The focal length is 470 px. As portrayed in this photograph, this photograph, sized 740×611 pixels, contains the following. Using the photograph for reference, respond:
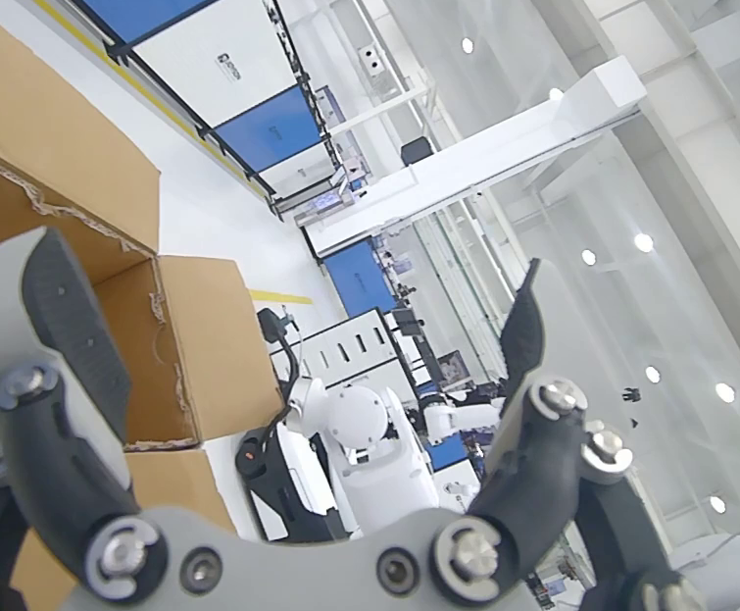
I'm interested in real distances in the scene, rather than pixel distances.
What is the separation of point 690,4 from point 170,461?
10093mm

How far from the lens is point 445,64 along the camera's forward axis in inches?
359.11

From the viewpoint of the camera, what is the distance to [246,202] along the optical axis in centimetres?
494.6

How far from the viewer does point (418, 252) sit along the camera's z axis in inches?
385.96

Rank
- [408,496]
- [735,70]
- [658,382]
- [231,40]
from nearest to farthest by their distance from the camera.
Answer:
[408,496]
[231,40]
[735,70]
[658,382]

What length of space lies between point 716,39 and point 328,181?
6431 millimetres

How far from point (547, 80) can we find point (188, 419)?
31.258 ft

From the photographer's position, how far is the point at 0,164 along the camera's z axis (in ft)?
1.07

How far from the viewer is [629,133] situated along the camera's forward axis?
316.77 inches

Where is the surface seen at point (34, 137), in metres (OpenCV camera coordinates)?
(-0.295, -0.146, 0.358)

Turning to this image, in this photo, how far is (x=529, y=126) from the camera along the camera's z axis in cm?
791.5

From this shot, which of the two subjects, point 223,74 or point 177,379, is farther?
point 223,74

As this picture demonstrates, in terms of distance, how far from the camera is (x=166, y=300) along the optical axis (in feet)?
1.63

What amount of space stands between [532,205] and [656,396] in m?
4.23

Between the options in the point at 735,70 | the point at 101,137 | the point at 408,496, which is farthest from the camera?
the point at 735,70

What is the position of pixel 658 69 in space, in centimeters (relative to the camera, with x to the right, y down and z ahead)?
(445.7, -363.1, 726.9)

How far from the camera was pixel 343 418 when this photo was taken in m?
0.61

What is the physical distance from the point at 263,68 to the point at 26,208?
372.4 centimetres

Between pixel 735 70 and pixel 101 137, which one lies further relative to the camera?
pixel 735 70

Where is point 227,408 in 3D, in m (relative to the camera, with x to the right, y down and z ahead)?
(-0.151, 0.110, 0.501)

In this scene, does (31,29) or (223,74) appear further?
(223,74)

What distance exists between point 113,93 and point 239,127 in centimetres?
188.9

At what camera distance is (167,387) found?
473 millimetres
